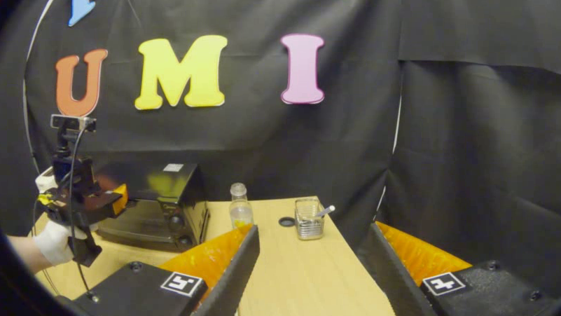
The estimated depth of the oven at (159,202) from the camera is 44.3 centimeters.
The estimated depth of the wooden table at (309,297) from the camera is 39.7 centimeters.
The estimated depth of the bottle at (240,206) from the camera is 54.8 centimeters.
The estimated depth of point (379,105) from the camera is 83.7 centimeters.
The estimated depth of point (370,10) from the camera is 69.7 centimeters.
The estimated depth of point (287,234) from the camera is 62.0 centimeters.
